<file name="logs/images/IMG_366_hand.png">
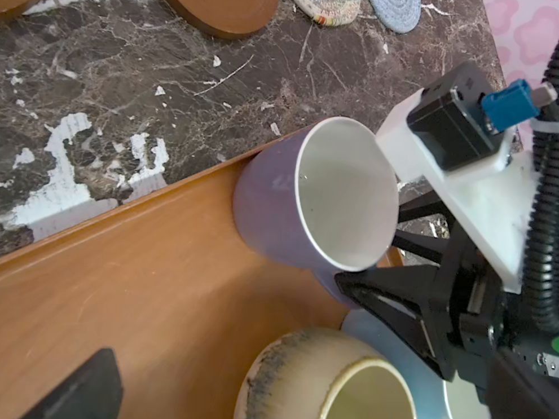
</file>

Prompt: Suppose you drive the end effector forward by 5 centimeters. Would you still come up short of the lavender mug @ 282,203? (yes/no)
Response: Yes

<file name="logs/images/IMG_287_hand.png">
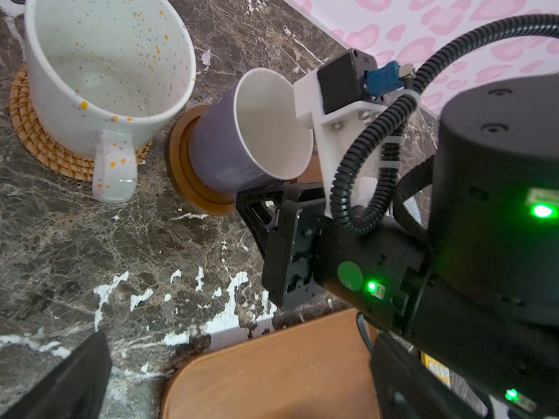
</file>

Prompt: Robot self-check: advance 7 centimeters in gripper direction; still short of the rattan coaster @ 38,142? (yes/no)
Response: Yes

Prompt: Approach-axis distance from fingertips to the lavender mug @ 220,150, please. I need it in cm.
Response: 14.8

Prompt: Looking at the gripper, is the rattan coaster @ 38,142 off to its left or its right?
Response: left

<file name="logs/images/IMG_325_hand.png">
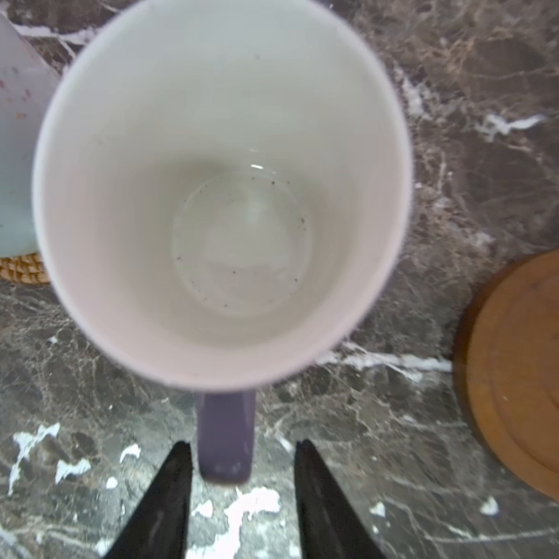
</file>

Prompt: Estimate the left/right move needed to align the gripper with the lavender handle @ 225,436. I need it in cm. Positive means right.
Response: -0.3

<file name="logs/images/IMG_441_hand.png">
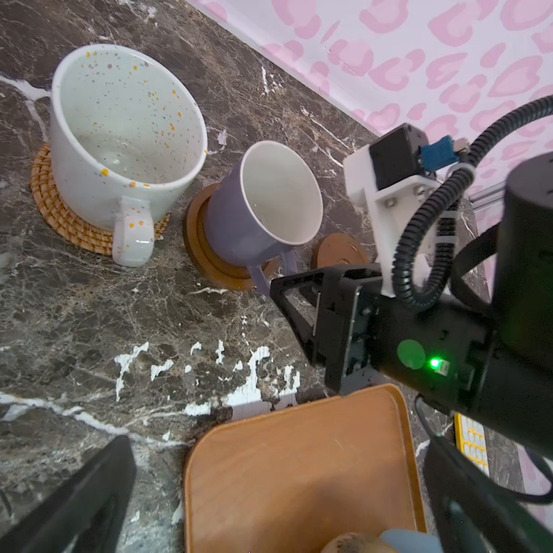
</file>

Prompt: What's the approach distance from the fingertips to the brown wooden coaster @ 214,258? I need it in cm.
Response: 21.7

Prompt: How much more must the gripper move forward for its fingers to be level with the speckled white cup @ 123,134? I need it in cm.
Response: 22.2

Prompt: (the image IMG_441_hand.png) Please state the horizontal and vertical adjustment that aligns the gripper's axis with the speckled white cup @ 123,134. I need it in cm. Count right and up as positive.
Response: -12.4, 7.0

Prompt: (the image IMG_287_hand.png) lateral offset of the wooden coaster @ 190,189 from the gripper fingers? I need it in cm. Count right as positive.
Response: -4.2

